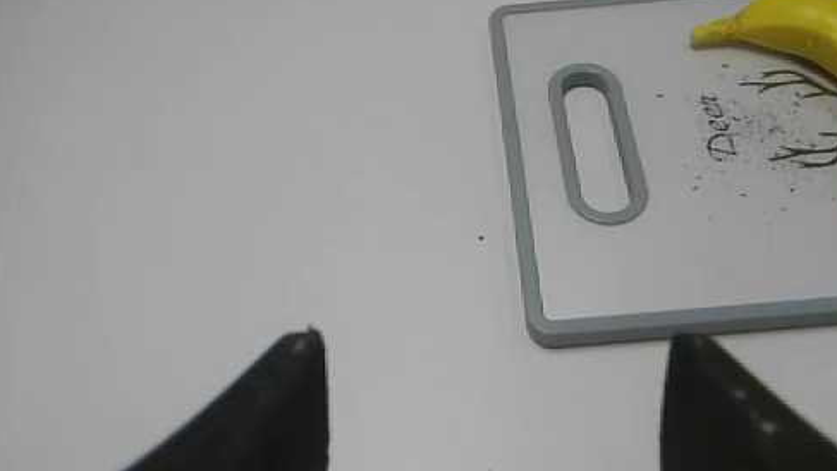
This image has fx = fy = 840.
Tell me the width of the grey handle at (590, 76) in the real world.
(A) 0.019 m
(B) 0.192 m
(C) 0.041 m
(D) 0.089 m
(C)
